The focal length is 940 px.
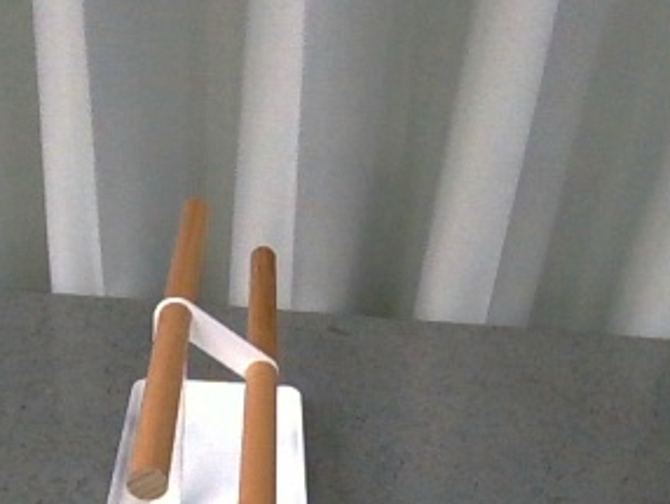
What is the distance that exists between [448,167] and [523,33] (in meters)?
0.105

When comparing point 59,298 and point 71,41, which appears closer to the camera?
point 71,41

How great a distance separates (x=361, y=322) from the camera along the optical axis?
721mm

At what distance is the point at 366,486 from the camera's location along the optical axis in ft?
1.773

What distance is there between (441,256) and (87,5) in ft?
1.008

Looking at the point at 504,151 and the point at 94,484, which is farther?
the point at 504,151

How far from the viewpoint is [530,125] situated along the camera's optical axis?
65.4 centimetres

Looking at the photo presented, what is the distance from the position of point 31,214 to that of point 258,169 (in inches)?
7.26

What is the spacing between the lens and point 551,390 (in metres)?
0.659

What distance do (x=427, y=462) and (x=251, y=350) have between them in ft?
0.599

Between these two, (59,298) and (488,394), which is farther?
(59,298)

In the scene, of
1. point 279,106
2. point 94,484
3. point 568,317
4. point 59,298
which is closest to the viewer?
point 94,484

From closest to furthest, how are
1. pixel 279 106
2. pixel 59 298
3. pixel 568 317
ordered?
pixel 279 106 < pixel 59 298 < pixel 568 317

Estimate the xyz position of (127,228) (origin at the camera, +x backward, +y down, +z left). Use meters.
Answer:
(-0.684, -0.017, 0.153)

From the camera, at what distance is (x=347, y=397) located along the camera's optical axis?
0.625 meters

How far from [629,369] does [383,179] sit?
0.733 ft

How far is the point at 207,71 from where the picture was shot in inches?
25.95

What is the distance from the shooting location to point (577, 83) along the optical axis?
2.151 feet

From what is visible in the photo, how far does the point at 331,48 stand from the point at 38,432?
0.308 metres

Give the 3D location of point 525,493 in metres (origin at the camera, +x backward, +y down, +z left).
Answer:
(-0.551, 0.141, -0.111)

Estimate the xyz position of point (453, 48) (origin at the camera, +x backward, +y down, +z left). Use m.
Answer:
(-0.656, -0.133, -0.076)

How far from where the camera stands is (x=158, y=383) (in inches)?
14.21

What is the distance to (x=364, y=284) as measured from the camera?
0.740 meters
